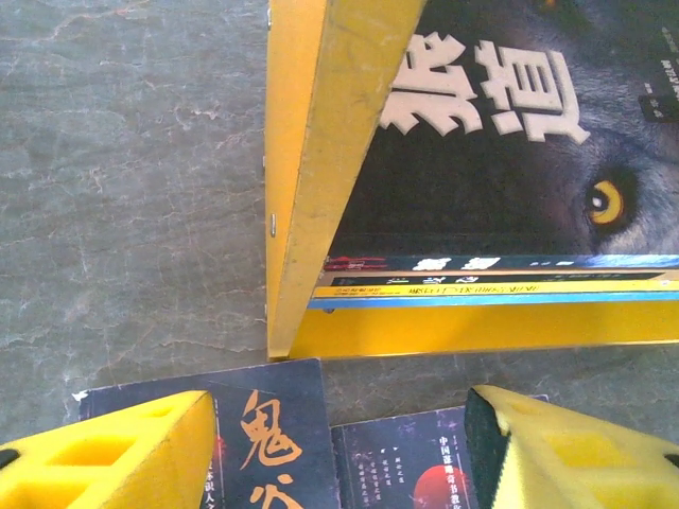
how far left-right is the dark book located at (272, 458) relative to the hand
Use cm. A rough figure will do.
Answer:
For the dark book located at (272, 458): 4 cm left.
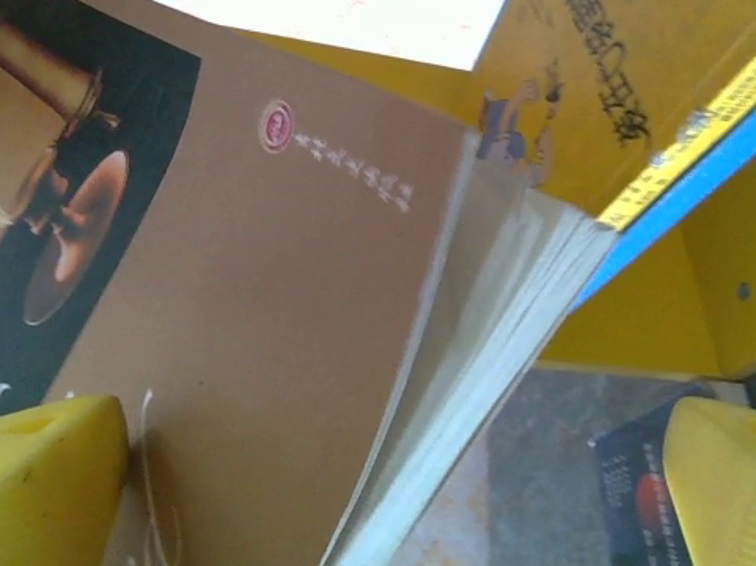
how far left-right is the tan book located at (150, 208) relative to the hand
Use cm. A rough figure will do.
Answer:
For the tan book located at (150, 208): 4 cm left.
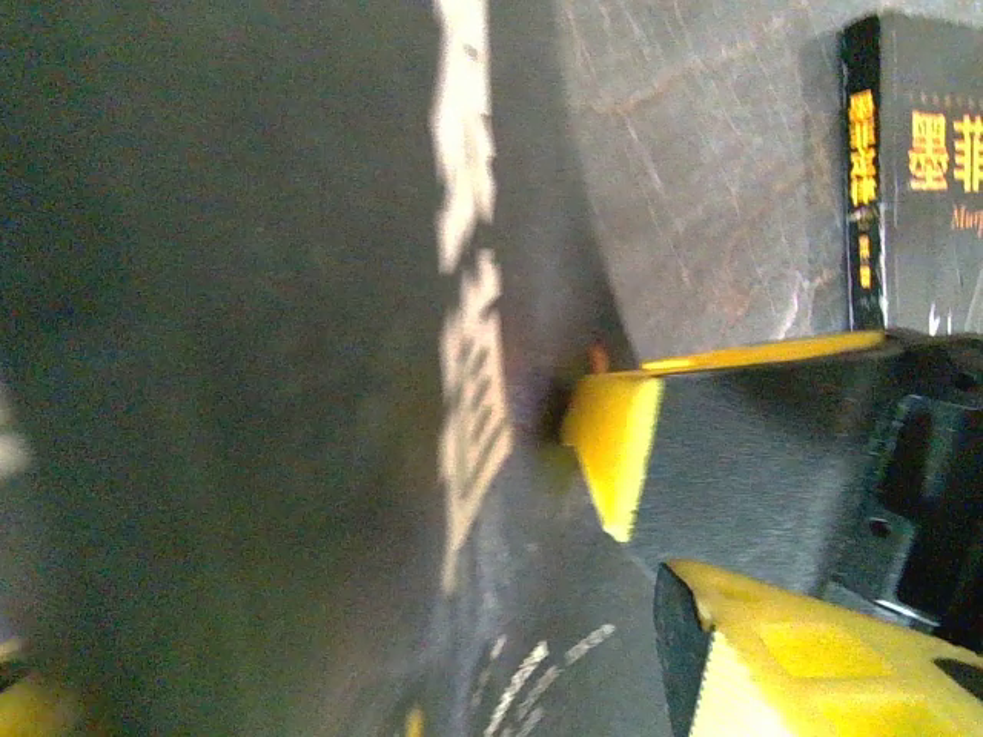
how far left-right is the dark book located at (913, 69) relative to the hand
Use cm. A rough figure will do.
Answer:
For the dark book located at (913, 69): 15 cm right.
